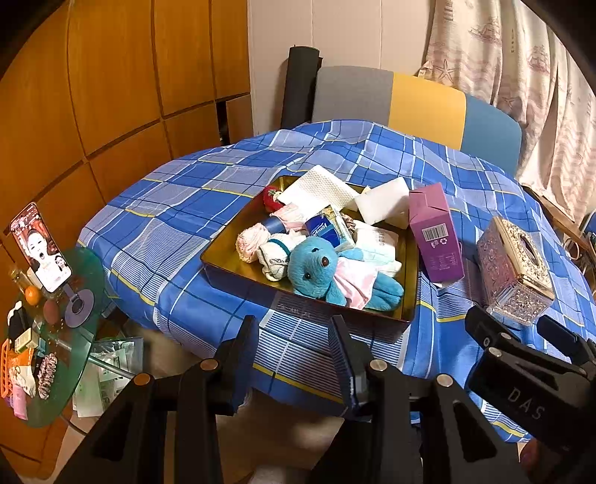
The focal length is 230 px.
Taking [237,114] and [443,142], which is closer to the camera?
[443,142]

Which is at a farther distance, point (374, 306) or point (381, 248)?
point (381, 248)

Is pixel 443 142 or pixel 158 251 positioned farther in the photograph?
pixel 443 142

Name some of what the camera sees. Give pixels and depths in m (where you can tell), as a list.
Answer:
- phone (39,248)
- tray (220,253): 0.335 m

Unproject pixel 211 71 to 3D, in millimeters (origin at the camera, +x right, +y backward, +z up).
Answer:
(-421, -829, 974)

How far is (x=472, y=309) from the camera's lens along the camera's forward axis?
115 mm

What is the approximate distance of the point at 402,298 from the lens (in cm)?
28.0

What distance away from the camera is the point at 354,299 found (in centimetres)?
26.8

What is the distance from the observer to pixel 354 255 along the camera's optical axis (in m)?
0.297

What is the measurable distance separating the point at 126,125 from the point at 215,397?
94.2 cm

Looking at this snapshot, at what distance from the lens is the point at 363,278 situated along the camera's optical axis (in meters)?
0.274

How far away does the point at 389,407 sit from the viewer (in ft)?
0.176

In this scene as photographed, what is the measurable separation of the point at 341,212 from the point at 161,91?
0.904 m

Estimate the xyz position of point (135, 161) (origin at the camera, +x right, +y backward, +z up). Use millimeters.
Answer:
(-612, -675, 381)

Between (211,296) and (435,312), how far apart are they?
1.051 ft

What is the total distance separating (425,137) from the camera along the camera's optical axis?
0.835m

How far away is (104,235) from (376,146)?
2.790ft

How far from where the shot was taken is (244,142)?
794mm
